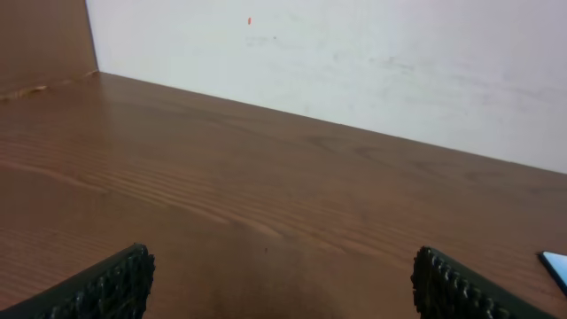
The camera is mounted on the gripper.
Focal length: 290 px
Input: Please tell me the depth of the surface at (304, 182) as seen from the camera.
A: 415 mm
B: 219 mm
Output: A
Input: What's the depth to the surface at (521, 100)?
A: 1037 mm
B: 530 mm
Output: B
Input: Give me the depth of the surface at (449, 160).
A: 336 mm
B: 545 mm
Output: B
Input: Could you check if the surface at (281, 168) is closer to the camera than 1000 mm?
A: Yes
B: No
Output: A
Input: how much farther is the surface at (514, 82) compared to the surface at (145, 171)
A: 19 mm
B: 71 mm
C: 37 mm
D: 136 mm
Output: D
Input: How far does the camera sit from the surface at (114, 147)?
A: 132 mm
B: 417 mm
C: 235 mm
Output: B
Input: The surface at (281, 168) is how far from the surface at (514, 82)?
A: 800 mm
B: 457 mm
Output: B
